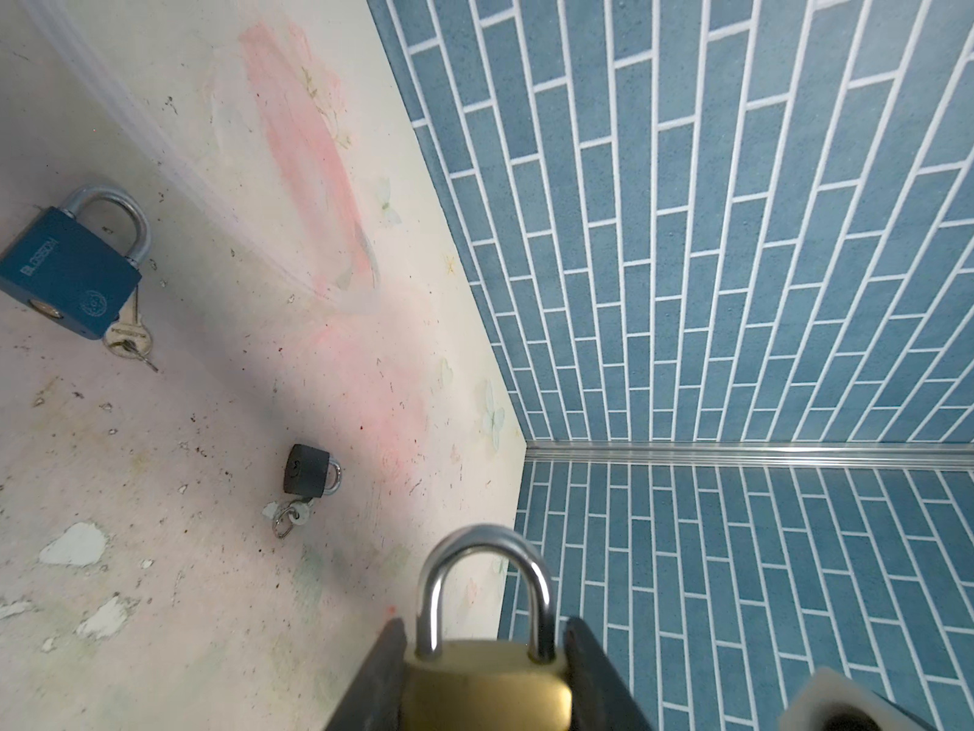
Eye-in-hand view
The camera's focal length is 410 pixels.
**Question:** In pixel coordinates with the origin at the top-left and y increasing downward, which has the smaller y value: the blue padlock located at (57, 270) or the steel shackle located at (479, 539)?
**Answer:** the blue padlock

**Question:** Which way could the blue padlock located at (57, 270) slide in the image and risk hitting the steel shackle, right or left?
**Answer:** right

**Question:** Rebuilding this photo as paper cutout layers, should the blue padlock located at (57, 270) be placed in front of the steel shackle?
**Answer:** no

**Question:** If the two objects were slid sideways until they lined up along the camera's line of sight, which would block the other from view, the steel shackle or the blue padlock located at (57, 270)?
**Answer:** the steel shackle

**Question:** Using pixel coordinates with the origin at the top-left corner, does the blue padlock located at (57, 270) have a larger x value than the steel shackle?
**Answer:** no

